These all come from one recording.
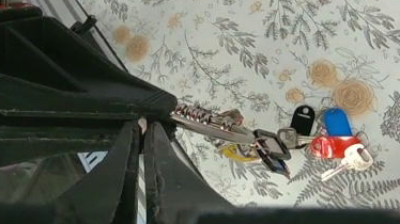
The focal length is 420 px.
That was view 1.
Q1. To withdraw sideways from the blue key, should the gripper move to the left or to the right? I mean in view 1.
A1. Left

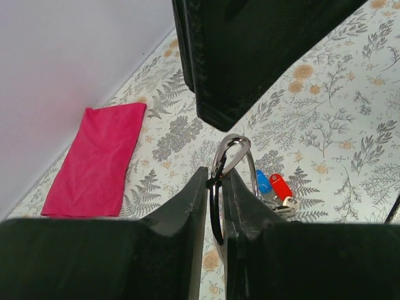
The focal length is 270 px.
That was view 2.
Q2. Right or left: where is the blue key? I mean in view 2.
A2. Right

